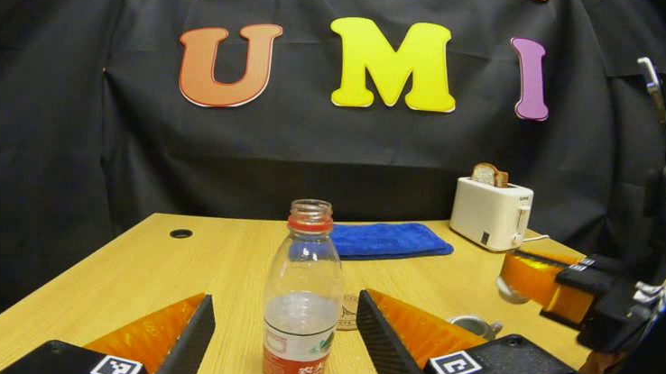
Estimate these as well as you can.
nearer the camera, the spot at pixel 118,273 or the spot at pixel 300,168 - The spot at pixel 118,273
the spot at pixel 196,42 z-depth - 65.6 centimeters
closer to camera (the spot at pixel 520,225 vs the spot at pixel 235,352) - The spot at pixel 235,352
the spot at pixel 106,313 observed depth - 24.8 centimeters
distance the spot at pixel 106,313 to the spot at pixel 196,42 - 78.1 centimeters
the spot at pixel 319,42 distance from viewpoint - 68.5 centimeters
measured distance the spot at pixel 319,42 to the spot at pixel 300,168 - 39.3 centimeters
